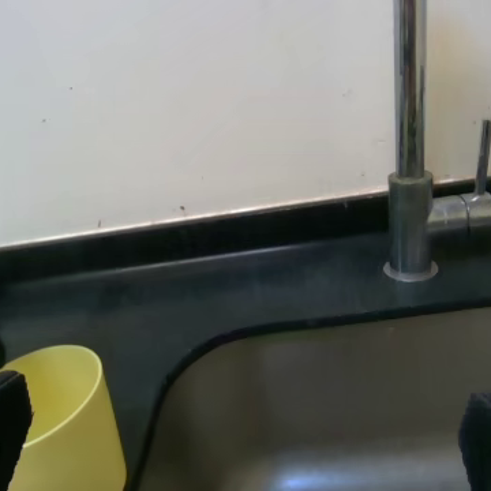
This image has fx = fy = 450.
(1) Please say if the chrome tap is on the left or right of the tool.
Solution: right
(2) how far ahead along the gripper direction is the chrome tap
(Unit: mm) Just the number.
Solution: 297
